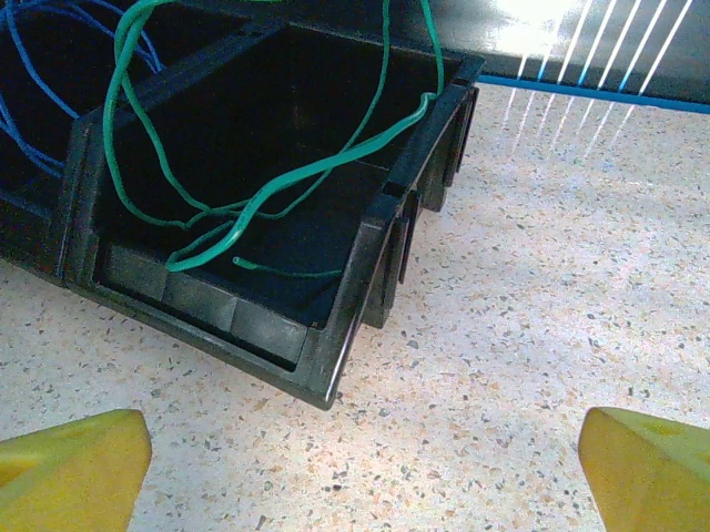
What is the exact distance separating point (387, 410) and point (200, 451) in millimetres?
73

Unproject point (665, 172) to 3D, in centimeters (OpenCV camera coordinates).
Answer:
(21.4, -6.8, 29.8)

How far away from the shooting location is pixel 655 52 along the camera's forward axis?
37.0cm

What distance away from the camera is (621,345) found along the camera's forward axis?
0.201 meters

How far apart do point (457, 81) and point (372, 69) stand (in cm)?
5.9

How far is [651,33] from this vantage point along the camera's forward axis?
36.1 cm

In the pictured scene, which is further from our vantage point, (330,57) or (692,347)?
(330,57)

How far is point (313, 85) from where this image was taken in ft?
0.859

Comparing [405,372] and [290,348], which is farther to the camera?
[405,372]

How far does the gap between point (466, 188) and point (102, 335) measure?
8.53 inches

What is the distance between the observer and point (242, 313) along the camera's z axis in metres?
0.155

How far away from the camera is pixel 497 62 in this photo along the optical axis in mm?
402

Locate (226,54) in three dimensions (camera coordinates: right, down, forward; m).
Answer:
(-0.063, -0.105, 0.210)

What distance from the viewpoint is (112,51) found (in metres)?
0.270

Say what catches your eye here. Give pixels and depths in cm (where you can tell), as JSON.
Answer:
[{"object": "blue cables", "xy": [32, 74]}, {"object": "green cables", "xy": [277, 188]}, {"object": "black bin", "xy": [333, 333], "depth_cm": 14.1}]

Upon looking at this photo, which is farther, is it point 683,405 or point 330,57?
point 330,57

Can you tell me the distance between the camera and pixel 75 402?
0.172 m

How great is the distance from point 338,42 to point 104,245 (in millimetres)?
161
